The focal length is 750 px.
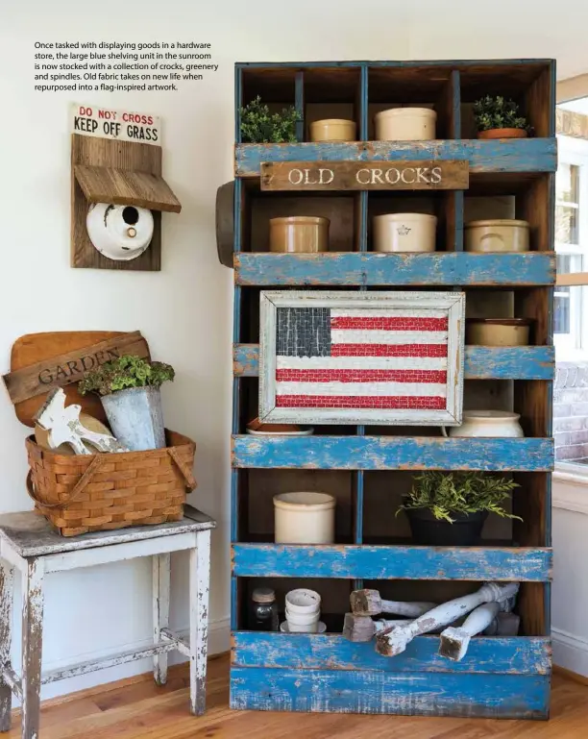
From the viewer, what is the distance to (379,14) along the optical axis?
258cm

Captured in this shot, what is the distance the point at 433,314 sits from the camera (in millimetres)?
2135

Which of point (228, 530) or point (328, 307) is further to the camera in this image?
point (228, 530)

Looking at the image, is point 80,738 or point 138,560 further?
point 138,560

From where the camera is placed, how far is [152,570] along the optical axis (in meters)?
2.46

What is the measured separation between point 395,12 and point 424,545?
1777mm

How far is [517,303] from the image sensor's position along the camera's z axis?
2.47 meters

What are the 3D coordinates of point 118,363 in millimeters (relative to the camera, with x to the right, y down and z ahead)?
(-500, -16, 2148)

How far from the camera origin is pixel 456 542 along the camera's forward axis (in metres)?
2.18

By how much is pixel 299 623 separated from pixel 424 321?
94 centimetres

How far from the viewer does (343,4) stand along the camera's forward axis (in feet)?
8.40

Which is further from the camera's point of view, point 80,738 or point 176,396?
point 176,396

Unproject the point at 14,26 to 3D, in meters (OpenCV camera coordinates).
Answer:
(-0.81, -1.00, 2.20)

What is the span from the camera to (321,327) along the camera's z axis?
2148mm

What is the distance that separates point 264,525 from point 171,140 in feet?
4.28

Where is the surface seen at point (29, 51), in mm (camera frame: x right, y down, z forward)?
(-776, -933, 2209)

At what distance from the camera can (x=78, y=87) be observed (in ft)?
7.54

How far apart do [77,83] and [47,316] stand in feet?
2.35

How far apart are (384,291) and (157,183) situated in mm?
814

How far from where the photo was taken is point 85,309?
2332 mm

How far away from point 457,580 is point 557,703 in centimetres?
45
